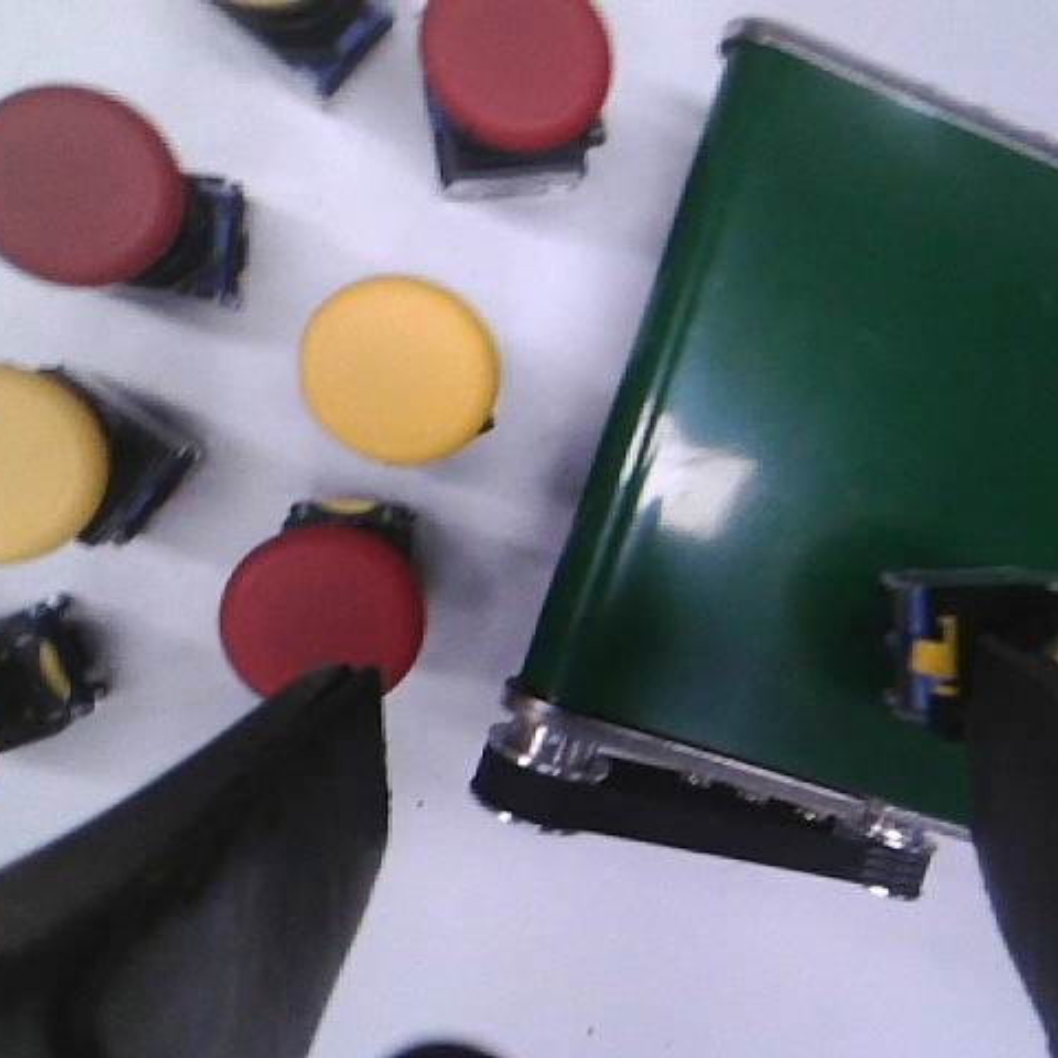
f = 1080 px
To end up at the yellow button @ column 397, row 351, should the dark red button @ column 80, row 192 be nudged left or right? Right
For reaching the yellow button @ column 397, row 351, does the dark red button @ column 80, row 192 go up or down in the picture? Down
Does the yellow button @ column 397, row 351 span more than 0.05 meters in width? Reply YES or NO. NO
